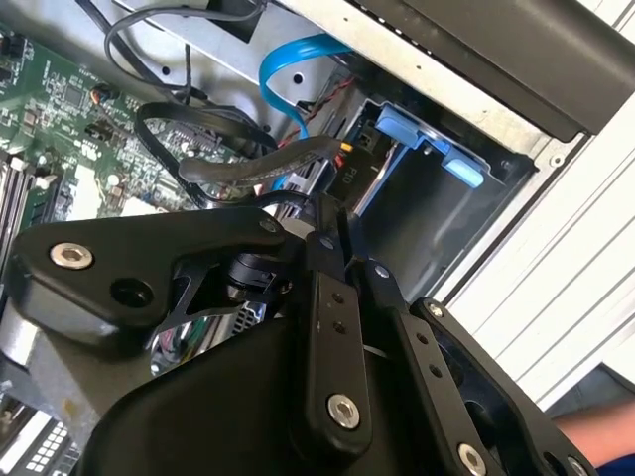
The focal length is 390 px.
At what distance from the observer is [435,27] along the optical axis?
12.5 centimetres

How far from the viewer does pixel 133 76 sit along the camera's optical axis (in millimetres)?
282

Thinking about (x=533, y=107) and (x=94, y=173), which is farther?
(x=94, y=173)

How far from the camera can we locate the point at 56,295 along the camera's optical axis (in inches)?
2.55

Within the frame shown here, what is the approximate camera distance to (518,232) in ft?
1.084

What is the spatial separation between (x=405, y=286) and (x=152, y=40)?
0.794 feet

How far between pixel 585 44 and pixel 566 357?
0.349m

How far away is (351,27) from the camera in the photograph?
126 mm

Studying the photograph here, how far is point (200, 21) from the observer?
0.190 m

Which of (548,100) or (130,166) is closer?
(548,100)

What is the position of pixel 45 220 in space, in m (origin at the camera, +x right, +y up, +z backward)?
(-0.222, 0.013, -0.319)

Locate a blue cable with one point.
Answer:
(299, 59)

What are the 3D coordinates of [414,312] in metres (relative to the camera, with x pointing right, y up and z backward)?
(0.029, -0.023, -0.117)

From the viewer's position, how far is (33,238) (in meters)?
0.071

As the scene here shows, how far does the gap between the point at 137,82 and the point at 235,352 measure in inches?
10.79

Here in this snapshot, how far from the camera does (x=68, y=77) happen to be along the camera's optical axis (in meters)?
0.279

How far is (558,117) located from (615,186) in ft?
0.759
